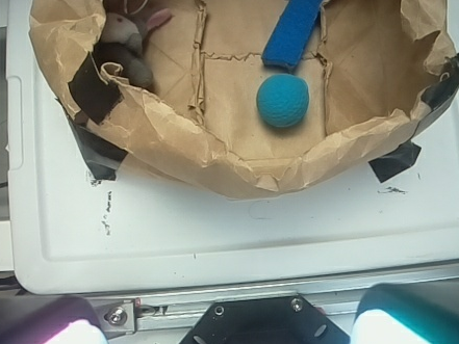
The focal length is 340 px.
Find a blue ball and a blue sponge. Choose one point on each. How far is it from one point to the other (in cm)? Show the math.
Blue ball: at (282, 101), depth ≈ 25.7 cm
Blue sponge: at (295, 29), depth ≈ 26.9 cm
Difference across the image ≈ 6.3 cm
Depth difference = 26.9 - 25.7 = 1.2 cm
Distance = sqrt(difference across the image^2 + depth difference^2) = sqrt(6.3^2 + 1.2^2) = 6.4 cm
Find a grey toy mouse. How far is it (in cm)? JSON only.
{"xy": [126, 46], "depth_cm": 25.8}
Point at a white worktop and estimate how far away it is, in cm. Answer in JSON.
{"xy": [245, 233], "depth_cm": 27.8}
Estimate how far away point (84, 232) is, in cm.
28.3
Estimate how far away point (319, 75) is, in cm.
28.6
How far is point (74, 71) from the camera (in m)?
0.172
